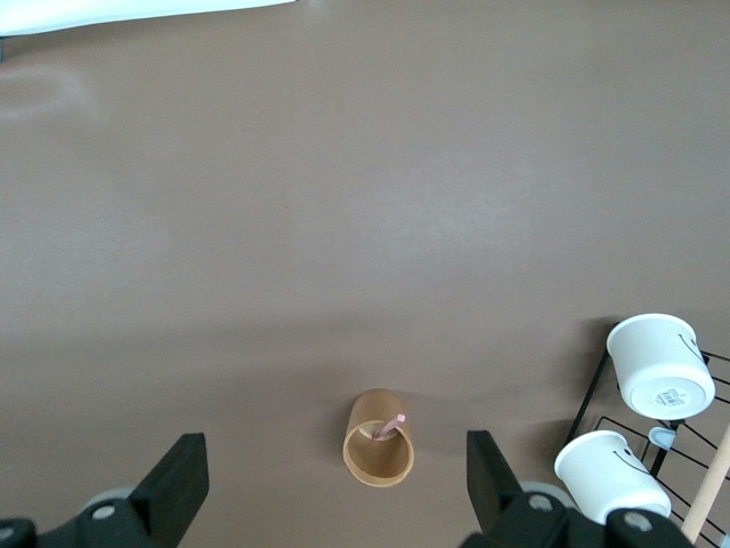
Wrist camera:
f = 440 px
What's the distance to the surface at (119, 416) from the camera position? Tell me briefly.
Estimated at 64.3 cm.

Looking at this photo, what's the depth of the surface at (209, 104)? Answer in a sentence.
It's 60.6 cm away.

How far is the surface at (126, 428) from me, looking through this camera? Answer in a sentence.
It's about 64.3 cm away.

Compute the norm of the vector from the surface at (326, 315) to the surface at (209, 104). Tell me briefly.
Estimated: 33.5 cm.

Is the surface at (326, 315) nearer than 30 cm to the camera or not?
no

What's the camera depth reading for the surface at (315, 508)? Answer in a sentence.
I'd say 64.4 cm.

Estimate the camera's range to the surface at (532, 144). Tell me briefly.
About 60.1 cm from the camera.

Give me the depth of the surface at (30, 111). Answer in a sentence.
Its depth is about 60.4 cm.

